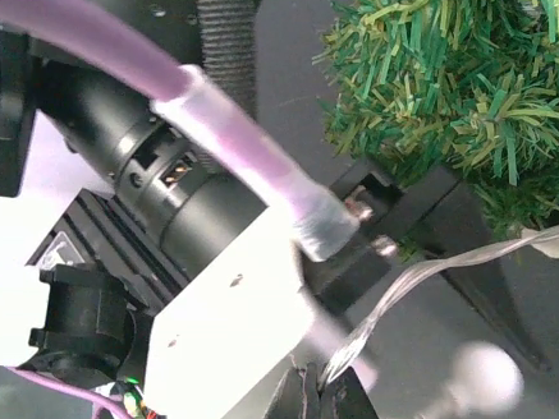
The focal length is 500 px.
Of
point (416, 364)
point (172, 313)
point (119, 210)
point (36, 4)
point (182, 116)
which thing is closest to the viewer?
point (36, 4)

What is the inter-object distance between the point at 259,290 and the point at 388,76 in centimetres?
10.1

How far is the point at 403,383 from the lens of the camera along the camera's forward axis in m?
0.359

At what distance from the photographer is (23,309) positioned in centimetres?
35.5

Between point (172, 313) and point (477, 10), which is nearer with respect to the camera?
point (172, 313)

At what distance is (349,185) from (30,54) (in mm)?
107

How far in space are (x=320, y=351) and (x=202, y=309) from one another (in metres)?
0.036

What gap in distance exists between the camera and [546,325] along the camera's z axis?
321 millimetres

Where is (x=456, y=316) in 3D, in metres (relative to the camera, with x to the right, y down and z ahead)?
(0.129, 0.078, 0.357)

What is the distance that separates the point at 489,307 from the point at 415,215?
4.3 cm

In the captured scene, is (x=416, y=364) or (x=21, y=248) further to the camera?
(x=21, y=248)

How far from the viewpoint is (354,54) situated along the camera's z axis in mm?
203

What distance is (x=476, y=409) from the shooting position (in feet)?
1.067

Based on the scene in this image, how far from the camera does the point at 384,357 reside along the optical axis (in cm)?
37.5

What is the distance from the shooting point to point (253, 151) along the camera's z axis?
9.3cm

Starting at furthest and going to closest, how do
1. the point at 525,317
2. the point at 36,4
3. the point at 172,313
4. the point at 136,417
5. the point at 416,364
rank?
1. the point at 136,417
2. the point at 416,364
3. the point at 525,317
4. the point at 172,313
5. the point at 36,4

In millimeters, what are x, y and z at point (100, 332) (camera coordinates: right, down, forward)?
(-135, 94, 384)

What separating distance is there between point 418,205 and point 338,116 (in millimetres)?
81

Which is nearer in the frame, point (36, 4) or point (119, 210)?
point (36, 4)

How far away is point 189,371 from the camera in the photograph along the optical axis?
10.6 cm

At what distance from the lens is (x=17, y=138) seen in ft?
0.528

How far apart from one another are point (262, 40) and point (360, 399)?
59.5cm

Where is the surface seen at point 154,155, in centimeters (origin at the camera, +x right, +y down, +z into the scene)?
(-4.3, -1.9, 17.6)
